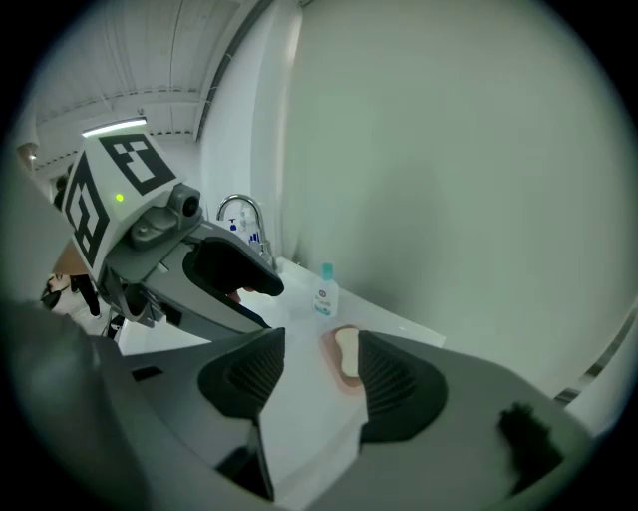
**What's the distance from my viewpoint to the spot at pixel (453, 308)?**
I'd estimate 33 centimeters.

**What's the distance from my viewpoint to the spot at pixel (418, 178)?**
I'd estimate 33 centimeters.

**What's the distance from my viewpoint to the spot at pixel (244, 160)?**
I'd estimate 61 centimeters.

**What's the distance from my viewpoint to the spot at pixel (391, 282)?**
I'd estimate 45 centimeters.

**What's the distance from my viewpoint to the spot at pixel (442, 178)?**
I'd estimate 29 centimeters.

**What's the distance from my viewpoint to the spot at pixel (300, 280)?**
I'd estimate 43 centimeters.

